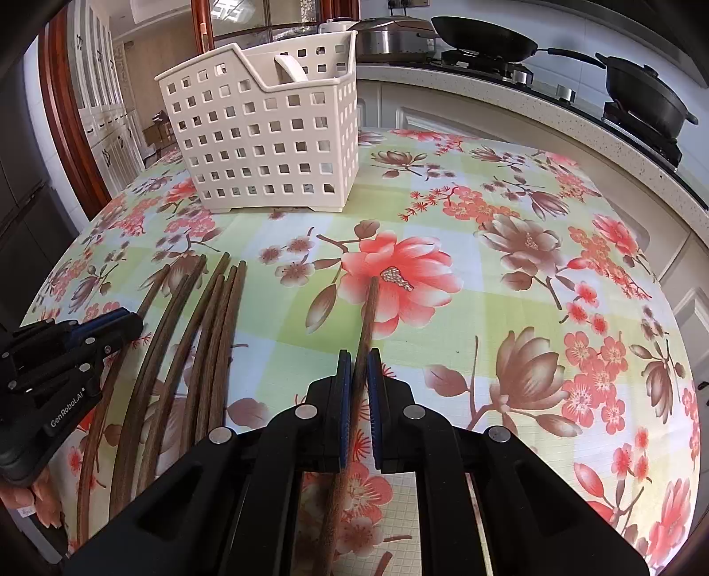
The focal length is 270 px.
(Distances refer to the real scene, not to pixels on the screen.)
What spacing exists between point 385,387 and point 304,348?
59 millimetres

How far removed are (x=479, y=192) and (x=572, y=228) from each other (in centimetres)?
10.6

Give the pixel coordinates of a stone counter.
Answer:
(576, 123)

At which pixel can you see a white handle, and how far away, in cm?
[290, 66], 16.4 cm

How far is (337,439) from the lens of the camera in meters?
0.070

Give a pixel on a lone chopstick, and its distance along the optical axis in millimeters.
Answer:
[370,309], 153 millimeters

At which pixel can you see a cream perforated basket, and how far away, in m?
[266, 146], 0.173 m

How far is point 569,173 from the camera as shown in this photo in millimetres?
295

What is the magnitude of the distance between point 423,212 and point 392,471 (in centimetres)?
19.4

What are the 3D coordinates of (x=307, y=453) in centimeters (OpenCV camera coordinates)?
(-1.4, 4.5, 6.6)

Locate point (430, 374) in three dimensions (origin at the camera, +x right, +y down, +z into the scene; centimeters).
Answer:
(3.7, 4.0, 12.8)

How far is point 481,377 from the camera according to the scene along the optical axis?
0.124m

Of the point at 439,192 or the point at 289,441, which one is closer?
the point at 289,441

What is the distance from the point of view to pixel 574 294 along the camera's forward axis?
0.503ft

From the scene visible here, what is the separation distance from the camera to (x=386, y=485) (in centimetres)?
9.5

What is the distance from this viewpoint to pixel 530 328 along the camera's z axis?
13.9 cm

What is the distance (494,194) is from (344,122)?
16.1 centimetres

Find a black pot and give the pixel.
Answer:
(642, 97)

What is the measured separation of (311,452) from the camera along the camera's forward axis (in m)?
0.066

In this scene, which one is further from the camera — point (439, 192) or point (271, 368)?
point (439, 192)

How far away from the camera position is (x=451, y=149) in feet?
1.017

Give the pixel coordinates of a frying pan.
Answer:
(483, 40)

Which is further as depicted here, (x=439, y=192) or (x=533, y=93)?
(x=533, y=93)
